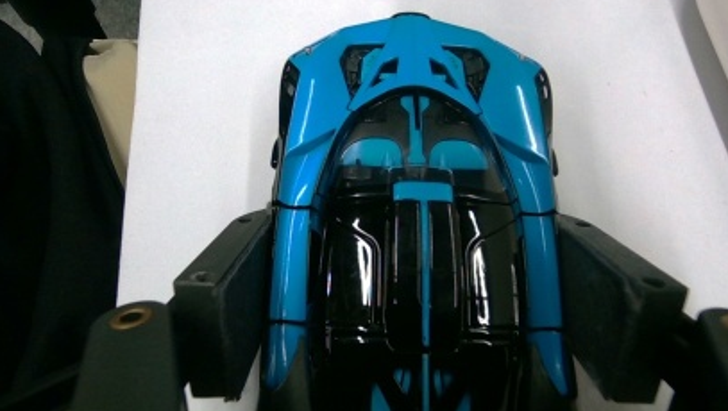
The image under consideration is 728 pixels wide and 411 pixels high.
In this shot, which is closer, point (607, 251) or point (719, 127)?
point (607, 251)

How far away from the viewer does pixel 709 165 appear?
0.376ft

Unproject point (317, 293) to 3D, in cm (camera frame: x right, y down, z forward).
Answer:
(-0.9, 1.6, 7.1)

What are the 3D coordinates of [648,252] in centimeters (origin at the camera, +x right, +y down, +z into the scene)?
(7.9, 1.3, 10.7)

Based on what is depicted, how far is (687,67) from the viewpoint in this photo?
0.410 ft

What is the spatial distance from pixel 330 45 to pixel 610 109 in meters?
0.09

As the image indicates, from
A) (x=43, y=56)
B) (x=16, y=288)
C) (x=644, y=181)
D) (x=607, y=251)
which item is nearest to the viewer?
(x=607, y=251)

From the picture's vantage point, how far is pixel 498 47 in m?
0.09

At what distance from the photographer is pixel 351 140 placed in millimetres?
81

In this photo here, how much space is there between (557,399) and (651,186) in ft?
0.27

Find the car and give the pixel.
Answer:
[417, 170]

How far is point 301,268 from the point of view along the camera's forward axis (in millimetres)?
72

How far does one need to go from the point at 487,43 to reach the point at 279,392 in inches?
3.37

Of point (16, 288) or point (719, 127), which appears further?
point (16, 288)

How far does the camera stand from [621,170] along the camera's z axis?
0.375 ft

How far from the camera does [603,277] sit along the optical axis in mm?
65

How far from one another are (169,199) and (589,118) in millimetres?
129

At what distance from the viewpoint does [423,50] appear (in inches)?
3.50
